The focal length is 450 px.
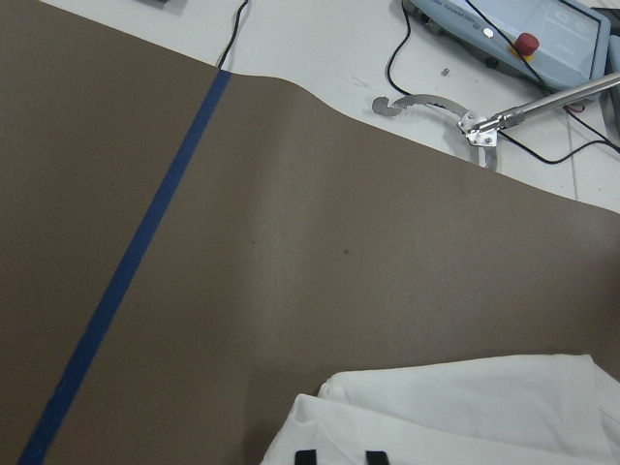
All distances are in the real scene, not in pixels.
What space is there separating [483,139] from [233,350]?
400mm

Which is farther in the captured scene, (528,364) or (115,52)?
(115,52)

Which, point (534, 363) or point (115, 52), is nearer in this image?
point (534, 363)

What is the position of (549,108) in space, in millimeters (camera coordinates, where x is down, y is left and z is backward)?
(-157, -298, -560)

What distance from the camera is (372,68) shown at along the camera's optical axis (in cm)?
55.8

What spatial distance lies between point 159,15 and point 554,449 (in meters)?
0.55

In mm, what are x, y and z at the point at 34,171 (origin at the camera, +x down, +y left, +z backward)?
(-37, 162, -264)

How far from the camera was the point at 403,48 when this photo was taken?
23.30 inches

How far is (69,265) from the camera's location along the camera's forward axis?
24.4cm

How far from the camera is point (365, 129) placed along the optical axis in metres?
0.35

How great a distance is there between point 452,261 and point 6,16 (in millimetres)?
356

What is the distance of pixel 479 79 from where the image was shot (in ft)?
1.98

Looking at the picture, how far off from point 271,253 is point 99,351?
0.11 m

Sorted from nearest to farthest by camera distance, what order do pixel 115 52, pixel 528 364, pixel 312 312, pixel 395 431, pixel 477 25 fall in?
1. pixel 395 431
2. pixel 312 312
3. pixel 528 364
4. pixel 115 52
5. pixel 477 25

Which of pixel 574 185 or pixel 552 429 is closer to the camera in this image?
pixel 552 429

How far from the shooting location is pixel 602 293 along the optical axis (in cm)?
33.6

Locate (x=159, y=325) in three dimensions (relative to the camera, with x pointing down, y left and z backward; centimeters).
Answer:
(4.9, 8.1, -24.1)

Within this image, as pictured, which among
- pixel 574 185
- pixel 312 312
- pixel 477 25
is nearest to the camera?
pixel 312 312

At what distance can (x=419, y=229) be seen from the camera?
0.32 meters

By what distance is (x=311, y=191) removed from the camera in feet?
1.02

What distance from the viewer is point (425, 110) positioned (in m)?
0.54

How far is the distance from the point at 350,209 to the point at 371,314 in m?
0.07

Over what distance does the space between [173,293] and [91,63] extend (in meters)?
0.18
